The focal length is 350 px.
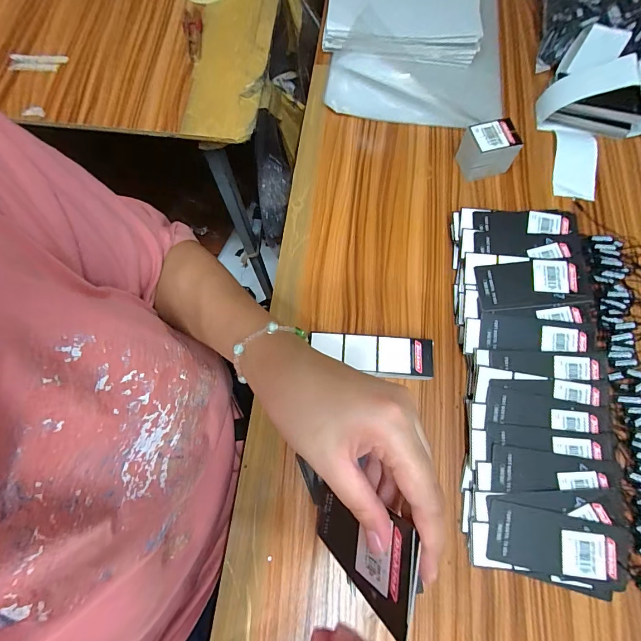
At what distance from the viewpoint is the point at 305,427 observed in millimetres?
181

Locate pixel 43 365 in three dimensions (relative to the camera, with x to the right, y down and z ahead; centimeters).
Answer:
(-14.0, 2.3, 17.5)

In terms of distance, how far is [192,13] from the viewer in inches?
19.90

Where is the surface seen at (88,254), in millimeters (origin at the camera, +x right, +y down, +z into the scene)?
(-152, -43, 226)

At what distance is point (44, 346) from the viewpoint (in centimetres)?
17.8

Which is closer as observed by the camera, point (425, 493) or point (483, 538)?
point (425, 493)

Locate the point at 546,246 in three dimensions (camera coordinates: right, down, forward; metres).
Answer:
(0.238, -0.078, 0.364)

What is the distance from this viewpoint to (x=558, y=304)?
34.6 centimetres

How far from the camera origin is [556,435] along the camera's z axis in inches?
12.41

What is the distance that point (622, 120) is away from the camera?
42.7 cm

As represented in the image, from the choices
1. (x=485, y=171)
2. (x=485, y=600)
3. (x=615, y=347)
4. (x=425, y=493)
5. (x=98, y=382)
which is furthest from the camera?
(x=485, y=171)

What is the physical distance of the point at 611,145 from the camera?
17.87 inches

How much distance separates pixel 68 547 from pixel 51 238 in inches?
6.65

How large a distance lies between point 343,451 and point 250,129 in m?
0.426

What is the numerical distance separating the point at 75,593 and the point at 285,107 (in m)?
0.575

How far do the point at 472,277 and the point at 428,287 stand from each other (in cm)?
4.5

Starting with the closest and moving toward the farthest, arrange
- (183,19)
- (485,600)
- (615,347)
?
(485,600) → (615,347) → (183,19)

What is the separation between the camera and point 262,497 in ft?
1.036

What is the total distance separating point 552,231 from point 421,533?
13.85 inches

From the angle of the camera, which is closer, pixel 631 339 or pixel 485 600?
pixel 485 600

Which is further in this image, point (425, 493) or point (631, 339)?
point (631, 339)

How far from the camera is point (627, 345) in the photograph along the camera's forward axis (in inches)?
13.97

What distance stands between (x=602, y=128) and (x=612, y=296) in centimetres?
23.5
